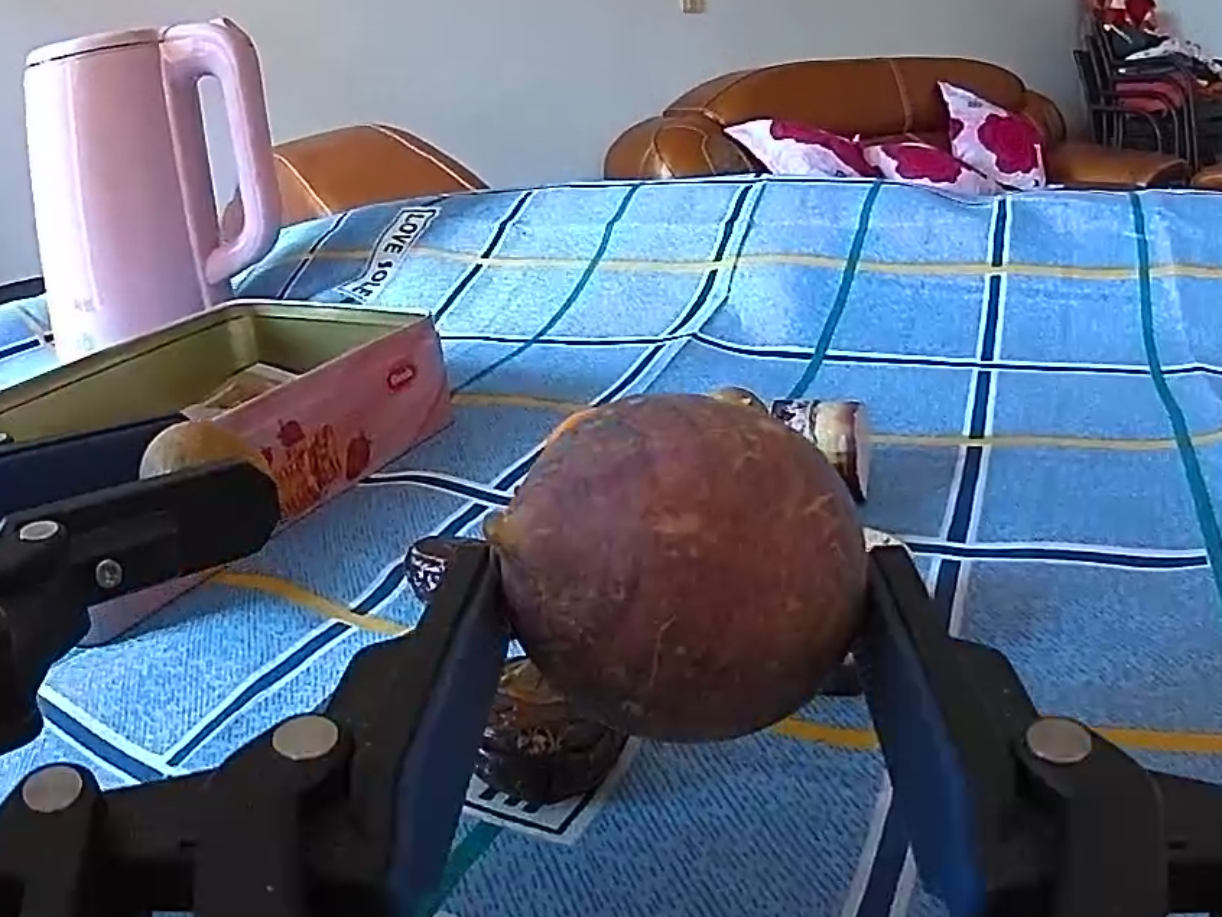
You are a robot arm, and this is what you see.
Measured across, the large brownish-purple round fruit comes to 1.8in.
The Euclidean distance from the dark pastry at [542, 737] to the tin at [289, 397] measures 7.2in.
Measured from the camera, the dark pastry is 6.4in away.
